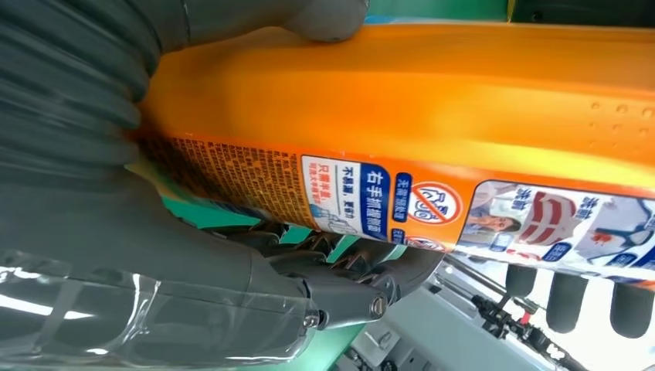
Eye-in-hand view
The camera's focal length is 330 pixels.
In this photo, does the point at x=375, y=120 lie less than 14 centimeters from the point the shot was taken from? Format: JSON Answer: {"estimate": true}
